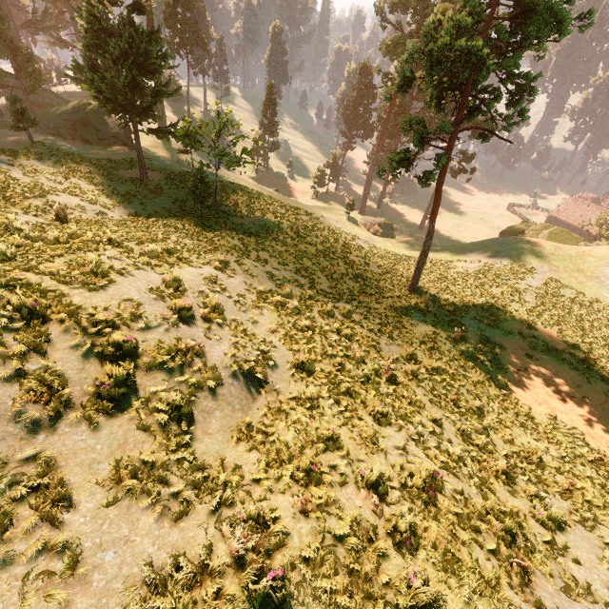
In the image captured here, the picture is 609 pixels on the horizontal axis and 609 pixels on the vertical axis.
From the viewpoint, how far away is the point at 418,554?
5121 millimetres

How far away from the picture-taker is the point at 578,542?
23.8 feet

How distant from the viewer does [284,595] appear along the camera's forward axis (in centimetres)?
374

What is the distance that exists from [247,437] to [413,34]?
54173 millimetres

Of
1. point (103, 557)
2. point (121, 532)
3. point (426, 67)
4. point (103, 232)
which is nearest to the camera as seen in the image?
point (103, 557)

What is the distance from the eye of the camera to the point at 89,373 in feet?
18.5

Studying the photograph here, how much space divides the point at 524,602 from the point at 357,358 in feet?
23.5

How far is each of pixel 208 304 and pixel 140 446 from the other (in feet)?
17.0

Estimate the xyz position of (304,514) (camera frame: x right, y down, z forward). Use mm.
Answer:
(-8, 3499, 5078)

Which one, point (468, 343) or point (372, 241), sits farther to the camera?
point (372, 241)

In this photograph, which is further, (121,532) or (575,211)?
(575,211)

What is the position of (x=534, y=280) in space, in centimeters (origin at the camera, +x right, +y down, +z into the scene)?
(2279, -241, 3020)

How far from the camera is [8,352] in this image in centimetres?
511

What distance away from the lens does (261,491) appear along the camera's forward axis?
208 inches

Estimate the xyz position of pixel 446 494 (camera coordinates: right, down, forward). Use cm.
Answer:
(302, 403, 646)

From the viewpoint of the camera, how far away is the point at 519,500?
815 centimetres

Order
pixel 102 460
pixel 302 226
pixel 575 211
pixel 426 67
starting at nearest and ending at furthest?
pixel 102 460
pixel 426 67
pixel 302 226
pixel 575 211

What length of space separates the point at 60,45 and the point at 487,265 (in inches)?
3367

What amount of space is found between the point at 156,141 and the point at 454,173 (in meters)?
47.7

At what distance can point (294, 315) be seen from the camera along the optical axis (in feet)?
40.8

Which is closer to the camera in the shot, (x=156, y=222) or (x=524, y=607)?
(x=524, y=607)

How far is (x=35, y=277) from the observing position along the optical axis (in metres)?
6.97

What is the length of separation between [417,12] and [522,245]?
1290 inches
